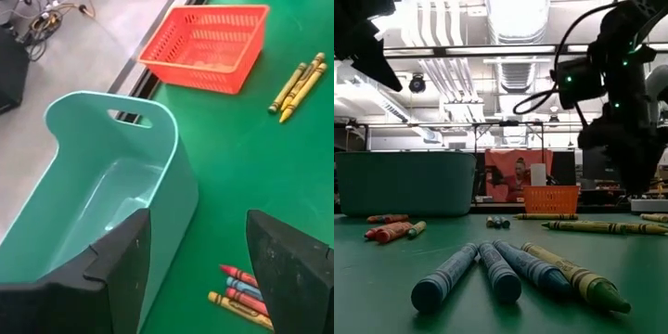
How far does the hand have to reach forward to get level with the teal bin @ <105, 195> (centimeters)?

26.6 centimeters

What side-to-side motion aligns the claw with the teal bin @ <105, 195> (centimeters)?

10.0 centimeters left

